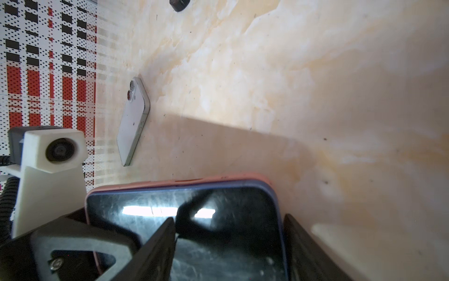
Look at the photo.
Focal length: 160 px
Estimate the vertical offset, in the gripper frame, from the end-effector axis to the phone at <136, 110>. In millimeters, please. A rough figure will do. -> 12 up
Approach-axis distance from fingertips to the phone at <136, 110>, please. In millimeters, please. A rough figure will do. Just the number. -> 175
Does the phone at <136, 110> appear on the left or right relative to the tool tip? -> left
